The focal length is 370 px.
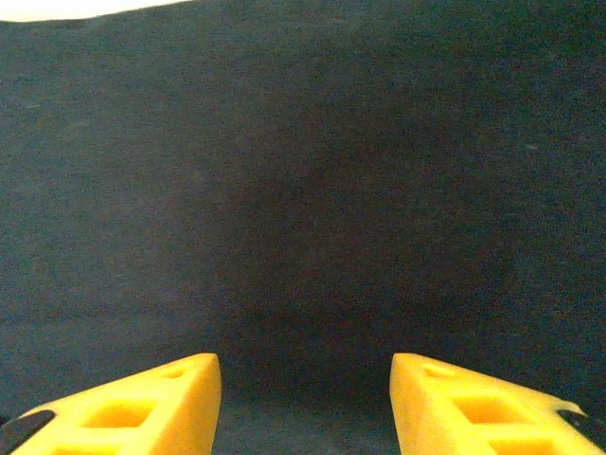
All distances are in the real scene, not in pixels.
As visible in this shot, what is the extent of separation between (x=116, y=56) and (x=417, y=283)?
0.10 metres

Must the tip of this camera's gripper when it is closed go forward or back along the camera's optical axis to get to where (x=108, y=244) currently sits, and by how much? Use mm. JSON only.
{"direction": "forward", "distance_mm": 20}

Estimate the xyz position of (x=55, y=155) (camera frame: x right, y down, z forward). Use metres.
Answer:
(-0.076, -0.023, 0.112)

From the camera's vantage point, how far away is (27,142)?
0.11 metres

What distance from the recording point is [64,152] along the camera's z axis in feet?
0.37

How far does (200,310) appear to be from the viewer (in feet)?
0.36

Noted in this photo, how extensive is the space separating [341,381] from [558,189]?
74mm

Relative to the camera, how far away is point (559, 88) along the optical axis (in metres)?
0.08

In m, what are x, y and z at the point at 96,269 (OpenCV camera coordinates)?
(-0.065, 0.012, 0.116)

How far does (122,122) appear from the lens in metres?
0.11

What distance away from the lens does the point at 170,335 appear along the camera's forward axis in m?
0.11

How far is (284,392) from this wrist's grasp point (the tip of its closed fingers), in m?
0.02

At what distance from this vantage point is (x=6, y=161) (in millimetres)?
116

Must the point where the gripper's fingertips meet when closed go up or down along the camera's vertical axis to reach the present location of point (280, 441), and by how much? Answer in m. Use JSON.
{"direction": "down", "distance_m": 0.028}

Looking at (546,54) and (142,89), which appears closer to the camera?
(546,54)

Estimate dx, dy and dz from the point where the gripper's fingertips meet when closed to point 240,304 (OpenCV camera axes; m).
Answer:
(-0.018, -0.014, 0.013)

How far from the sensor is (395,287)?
97 millimetres

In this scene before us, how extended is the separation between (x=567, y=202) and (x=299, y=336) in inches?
2.94

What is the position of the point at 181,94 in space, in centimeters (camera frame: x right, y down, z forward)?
(-3.3, -3.7, 10.1)

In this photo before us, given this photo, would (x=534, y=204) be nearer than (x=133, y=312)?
Yes

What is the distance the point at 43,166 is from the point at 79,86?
0.090 feet

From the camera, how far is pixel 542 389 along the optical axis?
93 mm

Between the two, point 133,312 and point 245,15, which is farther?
point 133,312

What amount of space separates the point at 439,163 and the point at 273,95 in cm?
4.5
